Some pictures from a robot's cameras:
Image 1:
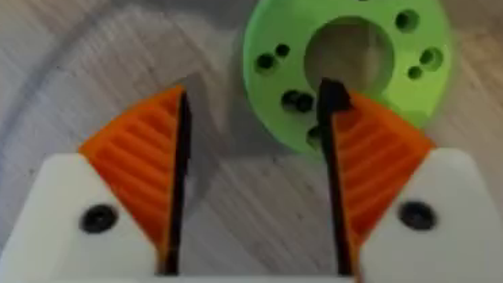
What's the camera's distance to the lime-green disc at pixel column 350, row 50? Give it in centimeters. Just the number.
22.1
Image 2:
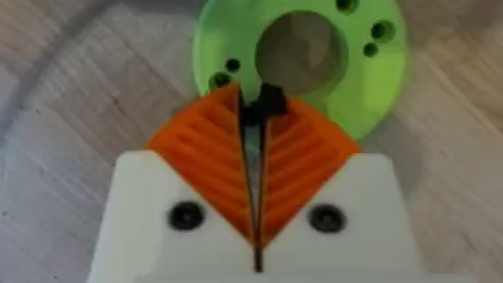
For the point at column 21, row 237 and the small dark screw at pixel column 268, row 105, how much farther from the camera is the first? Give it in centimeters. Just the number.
4.2
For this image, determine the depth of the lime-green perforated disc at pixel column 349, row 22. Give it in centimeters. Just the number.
20.0
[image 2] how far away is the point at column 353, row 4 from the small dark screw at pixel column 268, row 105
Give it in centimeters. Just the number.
5.7
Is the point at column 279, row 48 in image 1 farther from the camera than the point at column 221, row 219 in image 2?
Yes
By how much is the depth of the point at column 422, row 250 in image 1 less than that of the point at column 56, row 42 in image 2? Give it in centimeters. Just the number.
8.4
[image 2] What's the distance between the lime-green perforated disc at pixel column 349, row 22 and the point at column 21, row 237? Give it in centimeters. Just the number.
17.5
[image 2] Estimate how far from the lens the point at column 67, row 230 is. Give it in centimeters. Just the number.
23.0
